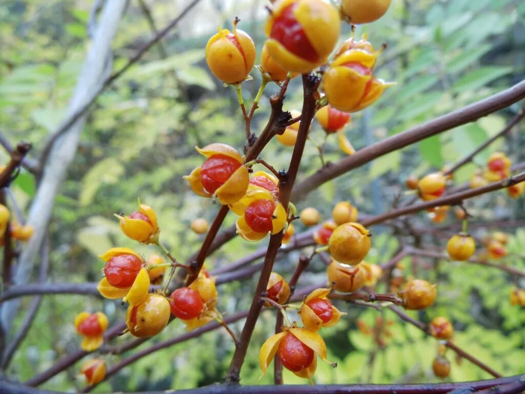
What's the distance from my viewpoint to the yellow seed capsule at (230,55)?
Its depth is about 0.084 metres.
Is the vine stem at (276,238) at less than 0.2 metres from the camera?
Yes.
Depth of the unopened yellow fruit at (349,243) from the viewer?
The depth is 0.089 metres.
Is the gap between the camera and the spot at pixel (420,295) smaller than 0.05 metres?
No.
